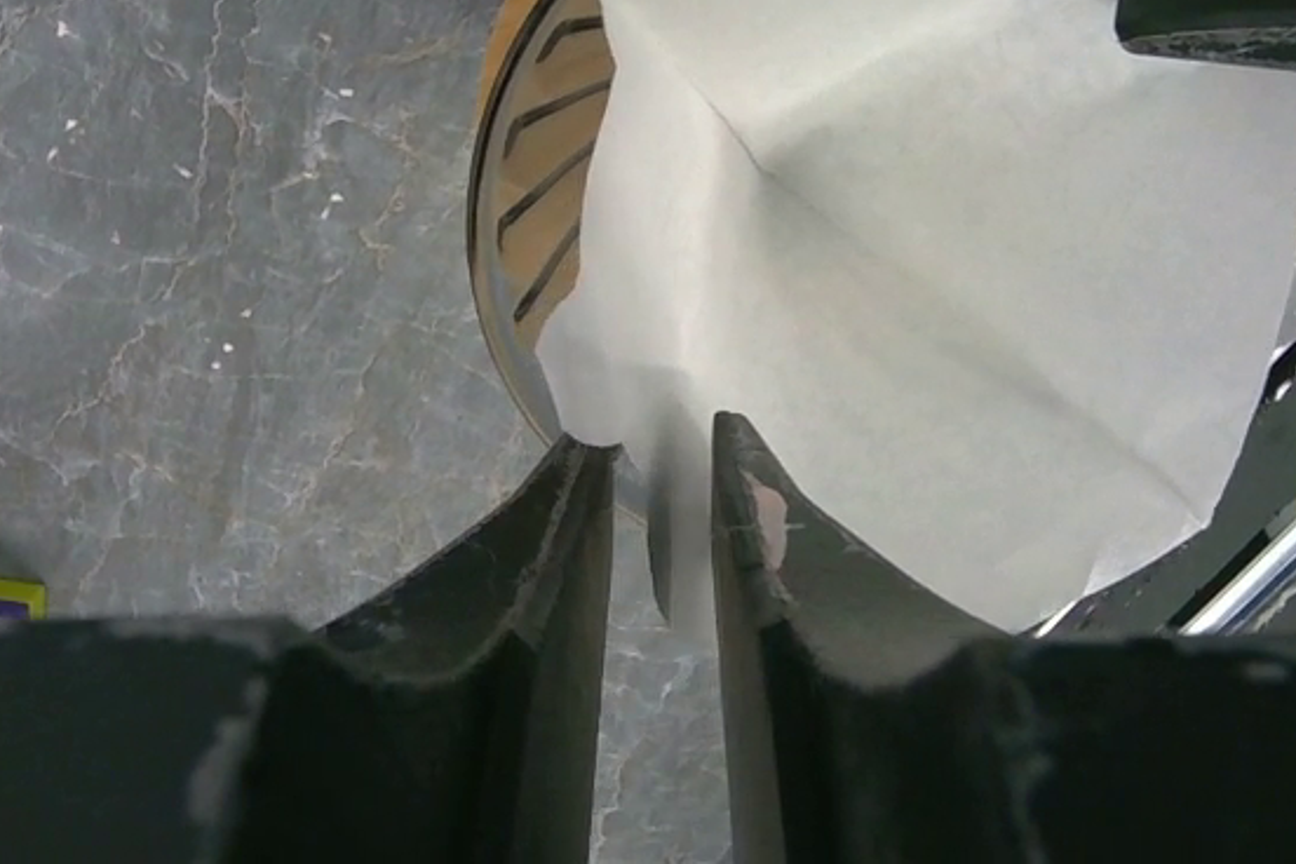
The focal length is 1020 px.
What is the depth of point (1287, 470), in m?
0.36
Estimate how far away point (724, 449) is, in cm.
12.3
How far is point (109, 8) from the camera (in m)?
0.27
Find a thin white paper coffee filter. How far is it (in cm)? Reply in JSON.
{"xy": [942, 217], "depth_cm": 17.2}
